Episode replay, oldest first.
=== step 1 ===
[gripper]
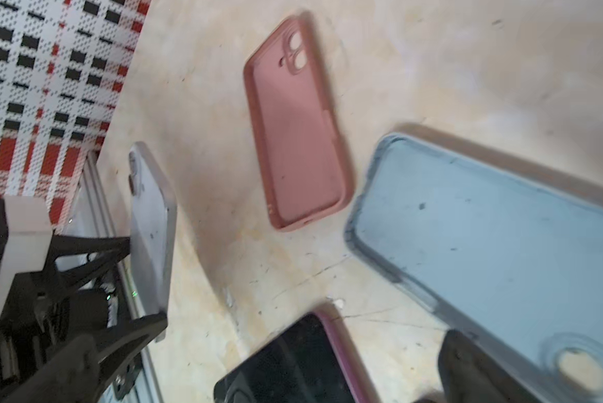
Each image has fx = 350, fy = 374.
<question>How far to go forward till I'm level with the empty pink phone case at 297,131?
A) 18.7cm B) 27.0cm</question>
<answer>A</answer>
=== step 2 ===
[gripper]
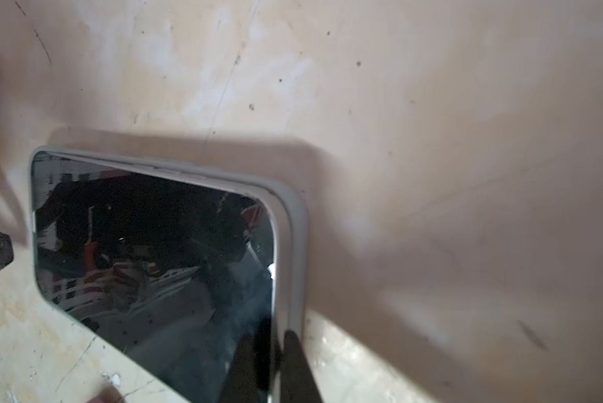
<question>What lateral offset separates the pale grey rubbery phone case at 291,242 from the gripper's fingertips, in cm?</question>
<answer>Right 0.9cm</answer>
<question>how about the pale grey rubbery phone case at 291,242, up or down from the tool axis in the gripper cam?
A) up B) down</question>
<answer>A</answer>
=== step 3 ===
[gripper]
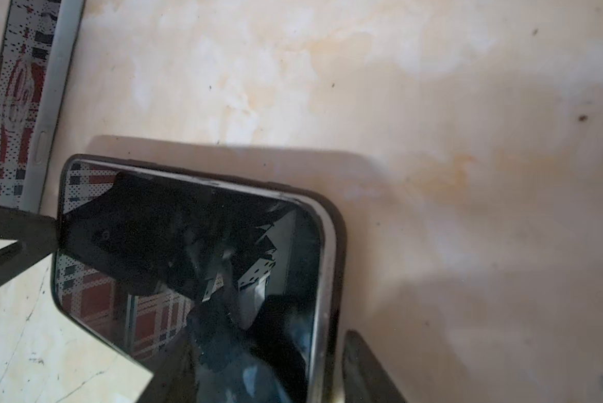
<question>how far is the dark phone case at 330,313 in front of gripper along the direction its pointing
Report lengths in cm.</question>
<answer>1.0cm</answer>
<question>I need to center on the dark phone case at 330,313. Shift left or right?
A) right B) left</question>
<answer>A</answer>
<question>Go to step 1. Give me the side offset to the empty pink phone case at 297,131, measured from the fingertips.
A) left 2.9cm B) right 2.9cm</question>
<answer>B</answer>
